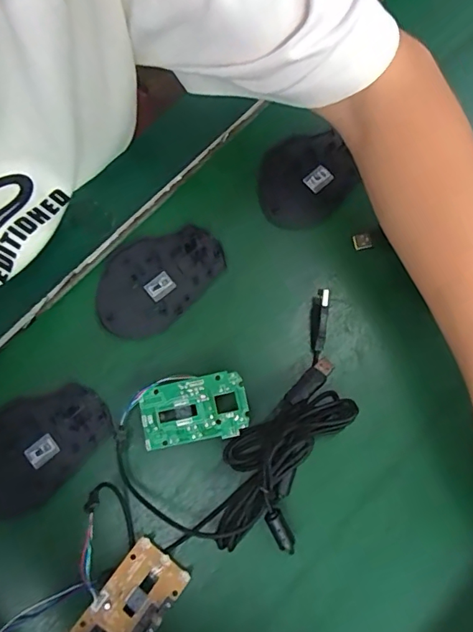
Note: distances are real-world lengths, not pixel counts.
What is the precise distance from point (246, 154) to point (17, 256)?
211mm

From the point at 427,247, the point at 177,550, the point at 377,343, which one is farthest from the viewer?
the point at 377,343

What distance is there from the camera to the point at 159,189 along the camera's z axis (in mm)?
399

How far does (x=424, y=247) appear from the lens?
30.2 centimetres

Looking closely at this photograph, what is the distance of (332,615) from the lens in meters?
0.316

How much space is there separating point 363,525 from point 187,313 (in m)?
0.200

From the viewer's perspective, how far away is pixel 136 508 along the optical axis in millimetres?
339

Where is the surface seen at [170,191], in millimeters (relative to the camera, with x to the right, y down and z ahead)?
(-57, -107, 404)

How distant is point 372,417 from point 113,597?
21.8 cm

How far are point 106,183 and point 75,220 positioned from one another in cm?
4.1

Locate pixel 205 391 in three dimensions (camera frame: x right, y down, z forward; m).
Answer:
(-0.023, 0.055, 0.342)

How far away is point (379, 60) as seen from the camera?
271mm

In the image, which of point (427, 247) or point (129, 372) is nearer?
point (427, 247)

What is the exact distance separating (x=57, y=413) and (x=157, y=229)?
0.541 feet

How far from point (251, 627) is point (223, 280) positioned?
0.248 metres

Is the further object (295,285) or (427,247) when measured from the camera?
(295,285)

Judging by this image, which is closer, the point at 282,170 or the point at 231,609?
the point at 231,609

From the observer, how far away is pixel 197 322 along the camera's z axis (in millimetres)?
371

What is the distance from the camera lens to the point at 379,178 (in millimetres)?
311

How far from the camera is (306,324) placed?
0.372 m

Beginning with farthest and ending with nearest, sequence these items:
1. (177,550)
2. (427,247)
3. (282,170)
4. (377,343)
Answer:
1. (282,170)
2. (377,343)
3. (177,550)
4. (427,247)

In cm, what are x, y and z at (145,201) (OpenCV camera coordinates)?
(-7.7, -9.7, 39.8)

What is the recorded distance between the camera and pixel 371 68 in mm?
271
